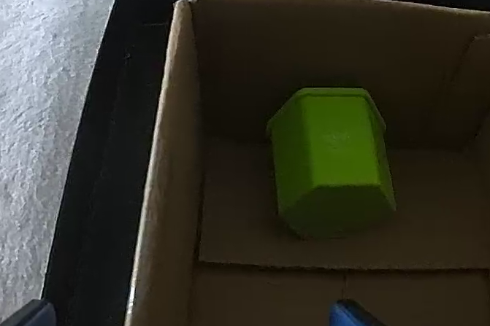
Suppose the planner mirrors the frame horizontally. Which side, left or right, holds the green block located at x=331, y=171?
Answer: left
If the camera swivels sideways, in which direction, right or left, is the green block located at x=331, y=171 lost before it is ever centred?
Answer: left
